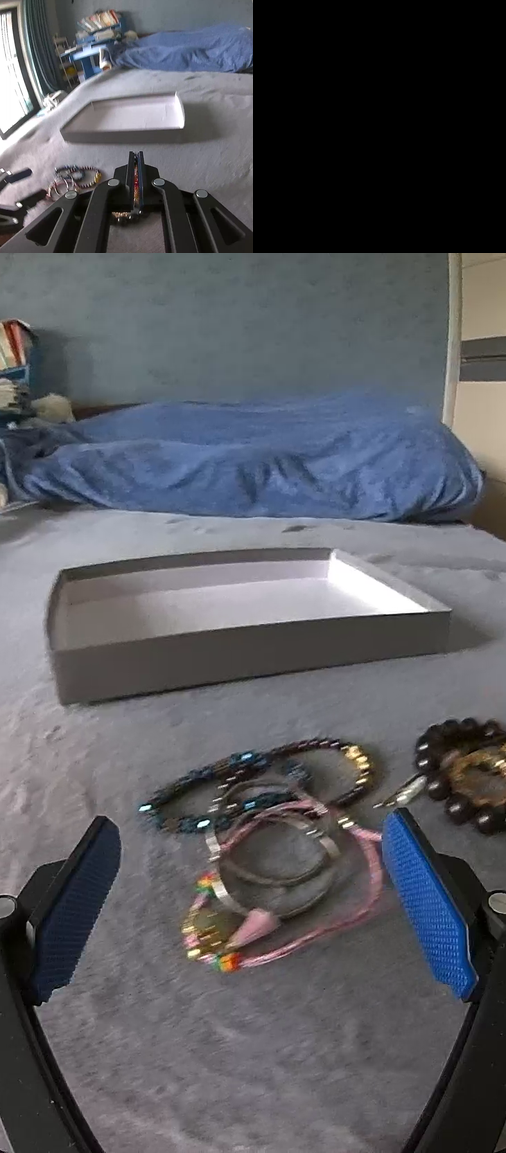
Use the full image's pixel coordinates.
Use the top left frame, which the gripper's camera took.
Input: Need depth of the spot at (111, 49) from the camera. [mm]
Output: About 1066 mm.
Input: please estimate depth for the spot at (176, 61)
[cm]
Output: About 85.1 cm.
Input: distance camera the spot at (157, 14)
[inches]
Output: About 49.2 in.
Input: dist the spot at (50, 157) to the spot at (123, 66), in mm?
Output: About 957 mm.
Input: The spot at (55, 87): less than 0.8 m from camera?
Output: No.
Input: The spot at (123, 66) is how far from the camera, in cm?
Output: About 103.7 cm.
